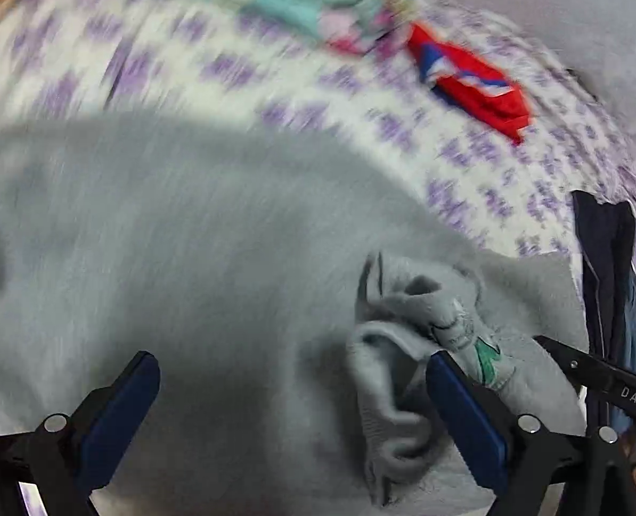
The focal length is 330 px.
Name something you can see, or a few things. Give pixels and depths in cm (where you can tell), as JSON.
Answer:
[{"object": "folded red garment", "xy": [476, 85], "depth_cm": 39.5}, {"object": "purple-flowered bed sheet", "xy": [92, 48], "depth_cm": 18.7}, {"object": "green-printed label", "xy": [480, 347]}]

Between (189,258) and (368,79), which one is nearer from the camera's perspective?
(189,258)

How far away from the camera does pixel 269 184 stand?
7.12 inches

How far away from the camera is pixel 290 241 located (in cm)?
18.2

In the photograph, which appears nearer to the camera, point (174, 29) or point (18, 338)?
point (18, 338)

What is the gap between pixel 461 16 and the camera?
1.676ft

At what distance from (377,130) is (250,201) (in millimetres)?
150

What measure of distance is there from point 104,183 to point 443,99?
393 millimetres

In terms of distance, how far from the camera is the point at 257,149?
0.182 metres

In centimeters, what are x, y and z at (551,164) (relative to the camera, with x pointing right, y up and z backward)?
(43.1, 17.1, -47.3)

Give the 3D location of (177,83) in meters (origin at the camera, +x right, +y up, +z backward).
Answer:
(-0.105, 0.137, -0.211)

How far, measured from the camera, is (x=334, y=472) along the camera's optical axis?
146 millimetres

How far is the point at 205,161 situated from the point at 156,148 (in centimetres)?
2.9

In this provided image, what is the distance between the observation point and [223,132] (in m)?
0.177

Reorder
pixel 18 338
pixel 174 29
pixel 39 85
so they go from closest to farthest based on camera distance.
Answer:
pixel 18 338 < pixel 39 85 < pixel 174 29

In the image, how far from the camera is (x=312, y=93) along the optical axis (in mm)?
259

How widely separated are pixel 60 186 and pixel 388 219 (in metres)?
0.195

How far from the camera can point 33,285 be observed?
0.118 metres
